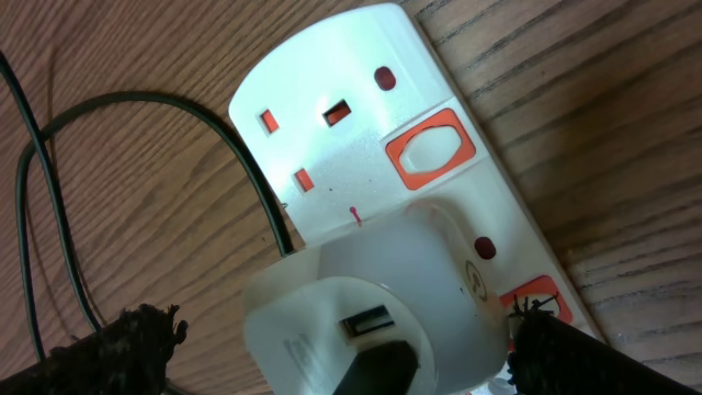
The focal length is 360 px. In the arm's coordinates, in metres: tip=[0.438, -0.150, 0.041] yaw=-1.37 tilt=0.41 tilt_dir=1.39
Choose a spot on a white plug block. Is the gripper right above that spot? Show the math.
White plug block: at (362, 296)
Where the gripper would land: (346, 326)
Offset right in the image: about 0.009 m
Offset up in the image: about 0.018 m
Image right, in the arm's axes = (cos(yaw), sin(yaw)) = (cos(-1.37), sin(-1.37)) = (0.199, -0.980)
Image up, in the arm's axes = (-sin(yaw), cos(yaw)) = (0.980, 0.199)
Move = offset right * image right + offset up * image up = 0.009 * (0.199, -0.980) + 0.018 * (0.980, 0.199) = (0.019, -0.005) m
Target = tip + move = (0.438, -0.150) + (0.019, -0.005) = (0.457, -0.155) m
Distance to move = sqrt(0.019^2 + (-0.005)^2) = 0.01965 m
Lined up (within 0.02 m)? 0.01965 < 0.02, so yes
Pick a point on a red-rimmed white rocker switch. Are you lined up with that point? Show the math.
Red-rimmed white rocker switch: at (431, 148)
Where the gripper would land: (346, 326)
Offset right in the image: about 0.015 m
Offset up in the image: about 0.045 m
Image right, in the arm's axes = (cos(yaw), sin(yaw)) = (cos(-1.37), sin(-1.37)) = (0.199, -0.980)
Image up, in the arm's axes = (-sin(yaw), cos(yaw)) = (0.980, 0.199)
Move = offset right * image right + offset up * image up = 0.015 * (0.199, -0.980) + 0.045 * (0.980, 0.199) = (0.047, -0.006) m
Target = tip + move = (0.438, -0.150) + (0.047, -0.006) = (0.485, -0.156) m
Distance to move = sqrt(0.047^2 + (-0.006)^2) = 0.047 m
Lined up (within 0.02 m)? 0.047 >= 0.02, so no
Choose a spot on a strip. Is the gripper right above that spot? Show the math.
Strip: at (328, 66)
Where the gripper would land: (346, 326)
Offset right in the image: about -0.015 m
Offset up in the image: about 0.067 m
Image right, in the arm's axes = (cos(yaw), sin(yaw)) = (cos(-1.37), sin(-1.37)) = (0.199, -0.980)
Image up, in the arm's axes = (-sin(yaw), cos(yaw)) = (0.980, 0.199)
Move = offset right * image right + offset up * image up = -0.015 * (0.199, -0.980) + 0.067 * (0.980, 0.199) = (0.063, 0.028) m
Target = tip + move = (0.438, -0.150) + (0.063, 0.028) = (0.501, -0.122) m
Distance to move = sqrt(0.063^2 + 0.028^2) = 0.069 m
Lined up (within 0.02 m)? 0.069 >= 0.02, so no
